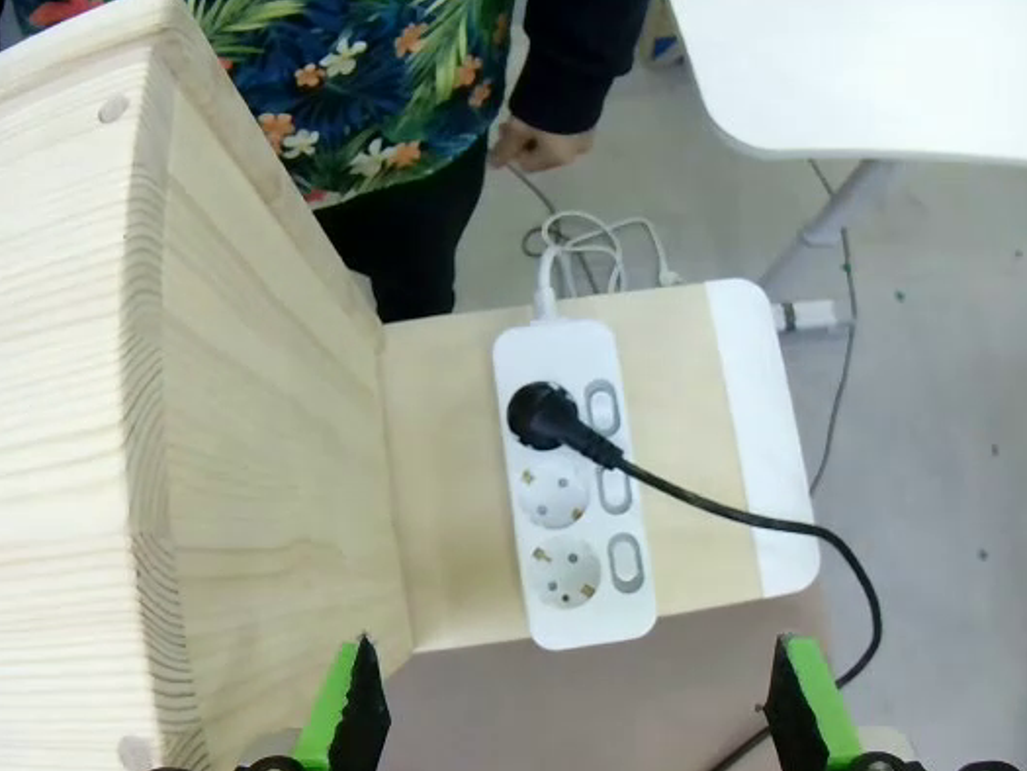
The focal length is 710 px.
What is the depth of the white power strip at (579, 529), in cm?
38.5
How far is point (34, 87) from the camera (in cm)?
12.8
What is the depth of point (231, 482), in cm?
17.3
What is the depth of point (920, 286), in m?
1.464
